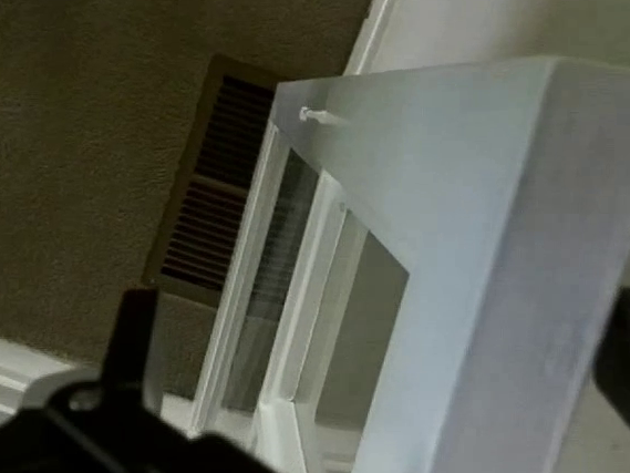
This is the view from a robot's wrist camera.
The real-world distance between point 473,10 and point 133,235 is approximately 24 in.
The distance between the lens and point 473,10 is 27 in.
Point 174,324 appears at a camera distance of 46 in.
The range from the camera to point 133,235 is 45 in.
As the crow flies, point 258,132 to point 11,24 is 14 in.
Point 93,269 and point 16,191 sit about 6 in from each other.
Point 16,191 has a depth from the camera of 43 in.
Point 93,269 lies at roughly 45 in from the camera.
